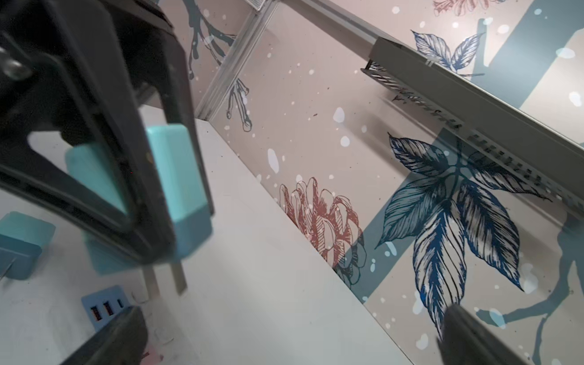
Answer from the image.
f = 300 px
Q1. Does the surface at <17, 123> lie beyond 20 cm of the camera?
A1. no

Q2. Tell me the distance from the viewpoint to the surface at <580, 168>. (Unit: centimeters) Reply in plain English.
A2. Looks like 35.2 cm.

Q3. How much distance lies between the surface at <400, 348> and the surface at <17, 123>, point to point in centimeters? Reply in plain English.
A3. It's about 66.6 cm.

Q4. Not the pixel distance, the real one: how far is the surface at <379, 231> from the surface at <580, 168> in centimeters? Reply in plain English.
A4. 34.5 cm

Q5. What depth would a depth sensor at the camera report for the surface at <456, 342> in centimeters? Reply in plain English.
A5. It's 9.0 cm away.

